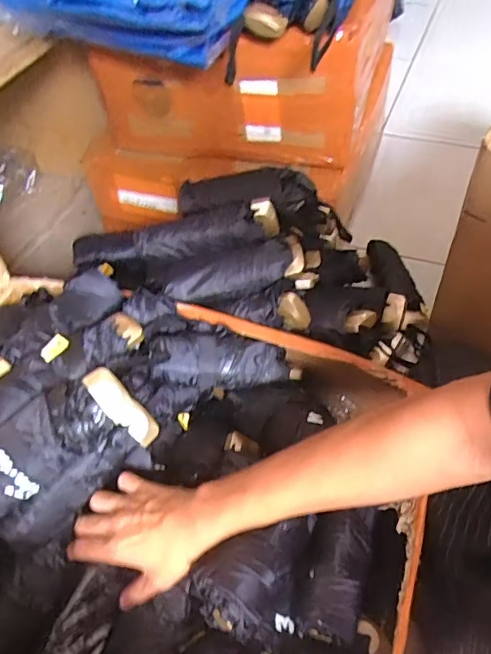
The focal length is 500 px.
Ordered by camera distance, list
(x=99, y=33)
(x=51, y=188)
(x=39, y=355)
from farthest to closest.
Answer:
(x=51, y=188)
(x=99, y=33)
(x=39, y=355)

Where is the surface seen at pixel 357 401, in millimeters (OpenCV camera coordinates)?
(136, 91, 592)

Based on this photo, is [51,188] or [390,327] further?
[51,188]

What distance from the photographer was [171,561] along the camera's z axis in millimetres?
424

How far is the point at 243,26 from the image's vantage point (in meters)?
0.63

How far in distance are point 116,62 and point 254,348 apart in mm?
441

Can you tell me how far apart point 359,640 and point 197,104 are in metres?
0.69

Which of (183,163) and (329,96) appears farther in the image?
(183,163)

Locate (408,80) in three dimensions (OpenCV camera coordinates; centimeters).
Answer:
(43.0, -63.5, 136.9)

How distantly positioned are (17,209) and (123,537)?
71.0 centimetres

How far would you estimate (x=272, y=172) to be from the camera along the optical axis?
0.65 meters

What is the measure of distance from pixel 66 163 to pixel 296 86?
1.710 feet

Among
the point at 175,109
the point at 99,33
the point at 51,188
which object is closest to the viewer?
the point at 99,33

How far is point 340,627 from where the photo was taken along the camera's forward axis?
15.46 inches

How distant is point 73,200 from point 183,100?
1.149 ft

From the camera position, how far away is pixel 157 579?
42.7 cm

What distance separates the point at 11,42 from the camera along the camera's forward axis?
0.66 meters

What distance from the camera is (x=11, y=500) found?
0.44 metres

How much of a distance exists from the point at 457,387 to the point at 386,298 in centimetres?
36.8

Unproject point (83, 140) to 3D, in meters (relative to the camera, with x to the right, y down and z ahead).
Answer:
(-0.286, -0.326, 0.974)

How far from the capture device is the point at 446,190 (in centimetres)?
113.8

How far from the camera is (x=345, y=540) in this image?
1.475 ft

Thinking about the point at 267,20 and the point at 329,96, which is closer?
the point at 267,20
